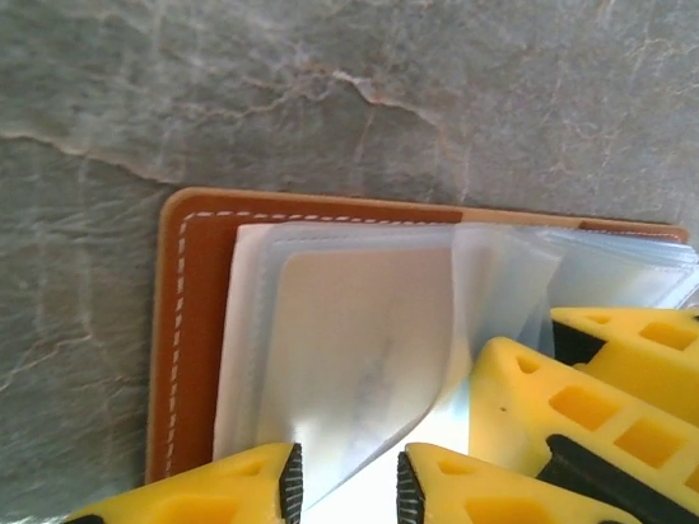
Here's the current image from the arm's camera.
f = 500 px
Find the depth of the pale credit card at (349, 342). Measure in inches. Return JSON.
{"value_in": 3.7}

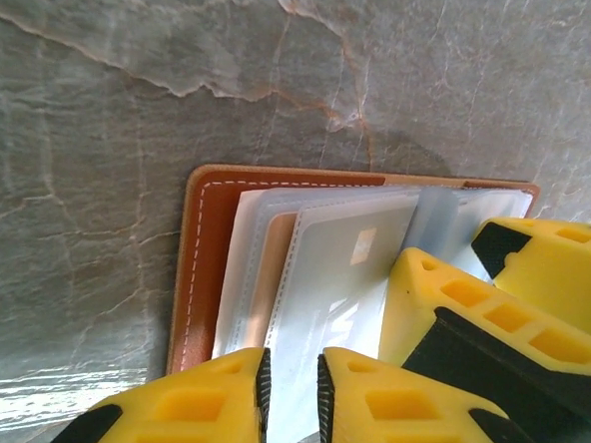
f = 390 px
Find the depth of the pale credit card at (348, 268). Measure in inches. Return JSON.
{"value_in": 4.6}

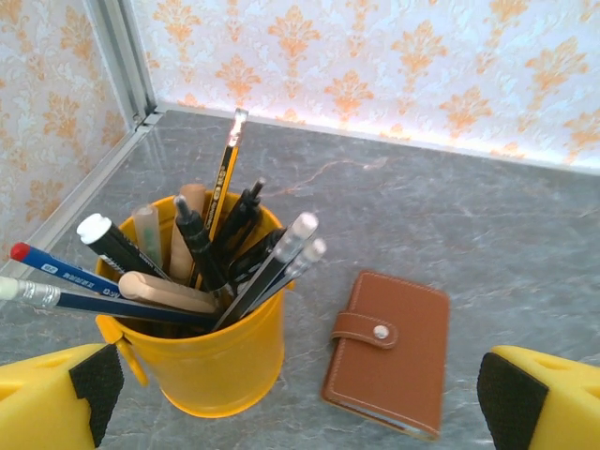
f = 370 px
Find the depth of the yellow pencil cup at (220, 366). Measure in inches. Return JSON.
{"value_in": 7.2}

